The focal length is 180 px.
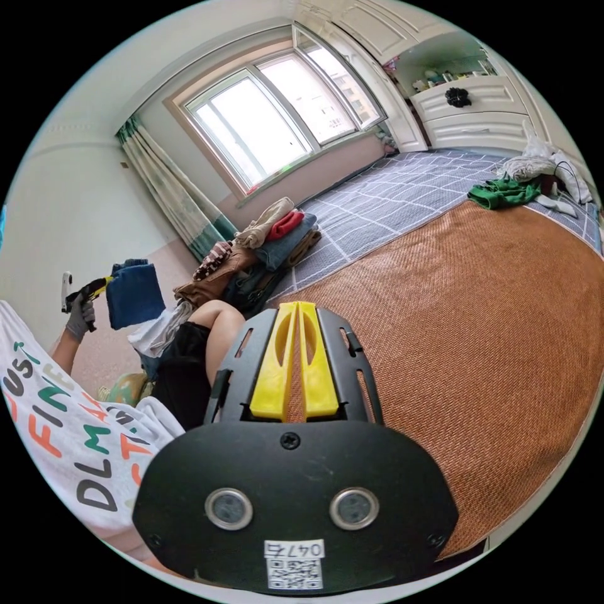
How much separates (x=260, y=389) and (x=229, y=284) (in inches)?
21.49

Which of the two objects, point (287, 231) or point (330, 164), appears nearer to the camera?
point (287, 231)

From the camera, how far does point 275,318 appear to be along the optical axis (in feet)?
0.340

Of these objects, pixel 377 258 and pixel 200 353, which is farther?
pixel 377 258

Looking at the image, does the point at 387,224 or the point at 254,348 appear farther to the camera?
the point at 387,224

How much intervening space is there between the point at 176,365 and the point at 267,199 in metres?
1.749

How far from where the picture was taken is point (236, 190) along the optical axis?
148.6 cm

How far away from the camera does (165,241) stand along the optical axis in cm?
134.0

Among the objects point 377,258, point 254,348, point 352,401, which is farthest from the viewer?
point 377,258

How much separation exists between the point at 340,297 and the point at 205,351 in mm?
328

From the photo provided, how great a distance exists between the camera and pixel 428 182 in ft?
2.036

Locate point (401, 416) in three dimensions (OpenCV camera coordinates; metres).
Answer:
(0.127, 0.141, 0.186)

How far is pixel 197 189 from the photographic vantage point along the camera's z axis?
4.221ft

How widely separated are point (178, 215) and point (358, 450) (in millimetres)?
2065

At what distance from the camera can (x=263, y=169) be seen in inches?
64.50

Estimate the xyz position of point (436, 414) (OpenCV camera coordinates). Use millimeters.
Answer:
(166, 132, 162)

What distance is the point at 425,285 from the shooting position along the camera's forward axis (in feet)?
1.010

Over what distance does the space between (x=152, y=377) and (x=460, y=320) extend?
81.4cm

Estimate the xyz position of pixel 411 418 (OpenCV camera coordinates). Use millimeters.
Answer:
(138, 140, 177)

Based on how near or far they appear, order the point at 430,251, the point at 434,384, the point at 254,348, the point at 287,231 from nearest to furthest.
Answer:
1. the point at 254,348
2. the point at 434,384
3. the point at 430,251
4. the point at 287,231

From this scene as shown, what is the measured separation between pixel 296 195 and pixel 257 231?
129.6 cm

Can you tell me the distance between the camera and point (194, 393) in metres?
0.278

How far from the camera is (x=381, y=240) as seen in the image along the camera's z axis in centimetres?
49.9
